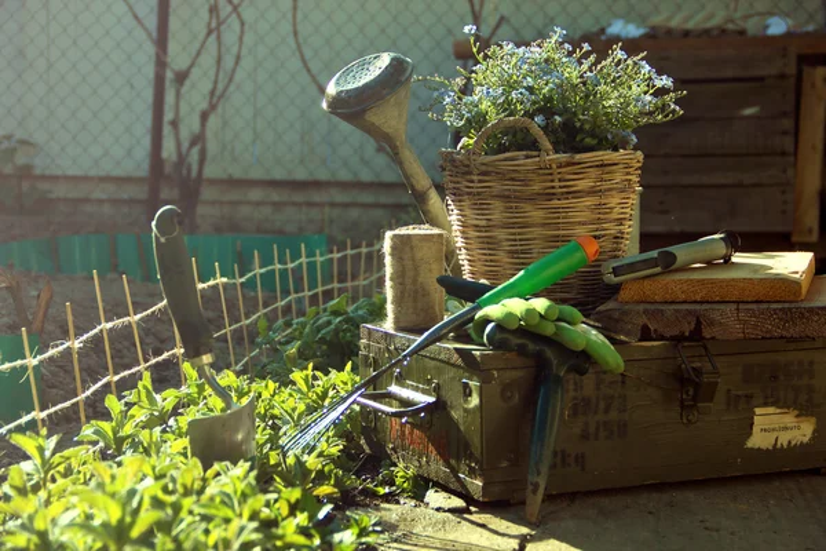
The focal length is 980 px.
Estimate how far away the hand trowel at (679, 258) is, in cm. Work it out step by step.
Opposite edges: (603, 278), (739, 243)
Physical span ≈ 37.1 cm
Span in pixels = √((739 - 603)² + (278 - 243)²) = 140 px
Depth = focal length × physical span / span in pixels = 980 × 37.1 / 140 = 259.7 cm
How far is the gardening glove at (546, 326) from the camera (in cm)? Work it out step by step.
Opposite edges: (469, 327), (623, 360)
Physical span ≈ 36.3 cm
Span in pixels = √((623 - 469)² + (360 - 327)²) = 157 px
Depth = focal length × physical span / span in pixels = 980 × 36.3 / 157 = 226.6 cm
